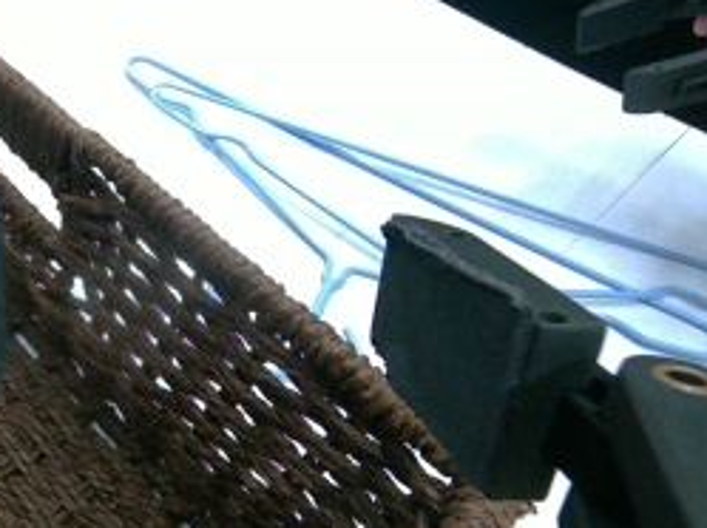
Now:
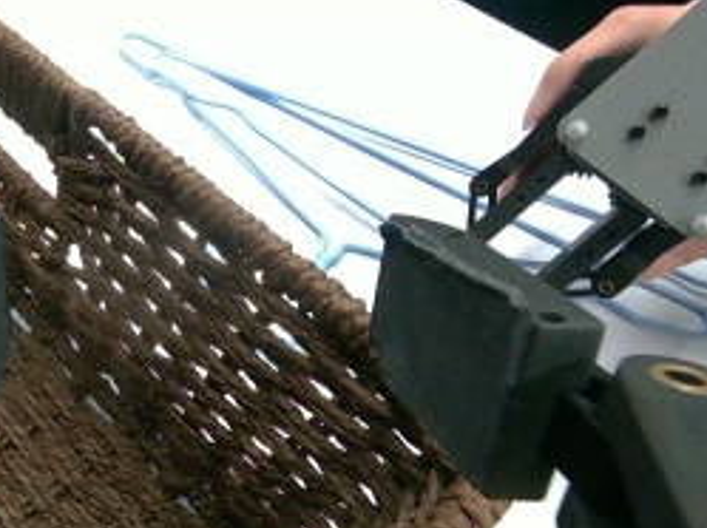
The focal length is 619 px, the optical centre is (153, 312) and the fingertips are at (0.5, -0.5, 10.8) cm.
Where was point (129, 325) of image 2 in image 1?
[131, 356]
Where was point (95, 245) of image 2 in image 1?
[97, 279]
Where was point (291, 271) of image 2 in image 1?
[282, 313]
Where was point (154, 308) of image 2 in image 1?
[155, 341]
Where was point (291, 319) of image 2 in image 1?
[283, 359]
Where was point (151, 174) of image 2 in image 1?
[150, 215]
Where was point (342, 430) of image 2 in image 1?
[334, 466]
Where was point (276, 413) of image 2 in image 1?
[272, 447]
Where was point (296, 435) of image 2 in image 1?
[291, 470]
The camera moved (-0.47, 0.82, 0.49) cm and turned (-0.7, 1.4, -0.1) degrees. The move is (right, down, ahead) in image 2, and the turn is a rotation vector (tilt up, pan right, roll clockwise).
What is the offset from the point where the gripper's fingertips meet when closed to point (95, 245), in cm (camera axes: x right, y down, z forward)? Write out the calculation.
Match in image 1: (97, 279)
Lens distortion: small
With the camera's turn undone = (97, 279) rotated by (0.7, -1.4, 0.1) degrees = (82, 271)
Shift in y = 271 - 245 = 26 px
Pixels from centre = 271 - 312 = -41 px
Depth = (focal length × move down - pixels from centre × move ahead) / shift = (619 × 0.82 - (-41) × 0.49) / 26 = (507.58 - (-20.09)) / 26 = 527.67 / 26 = 20.3 cm
Right of the camera = (x - centre x) × depth / focal length = (95 - 153) × 20.3 / 619 = -1.9 cm
Down from the camera = (y - centre y) × depth / focal length = (245 - 312) × 20.3 / 619 = -2.2 cm
Offset = (right, down, depth) - fingertips = (-1.9, -2.2, 20.3) - (0.5, -0.5, 10.8) = (-2.4, -1.7, 9.5) cm
Between the fingers? no
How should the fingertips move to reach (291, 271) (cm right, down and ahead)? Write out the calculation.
Match in image 1: (282, 313)
Lens distortion: small
With the camera's turn undone = (282, 313) rotated by (0.7, -1.4, 0.1) degrees = (266, 306)
Shift in y = 306 - 271 = 35 px
Pixels from centre = 306 - 312 = -6 px
Depth = (focal length × move down - pixels from centre × move ahead) / shift = (619 × 0.82 - (-6) × 0.49) / 35 = (507.58 - (-2.94)) / 35 = 510.52 / 35 = 14.6 cm
Right of the camera = (x - centre x) × depth / focal length = (291 - 153) × 14.6 / 619 = 3.3 cm
Down from the camera = (y - centre y) × depth / focal length = (271 - 312) × 14.6 / 619 = -1.0 cm
Offset = (right, down, depth) - fingertips = (3.3, -1.0, 14.6) - (0.5, -0.5, 10.8) = (2.8, -0.5, 3.8) cm
Between the fingers? no
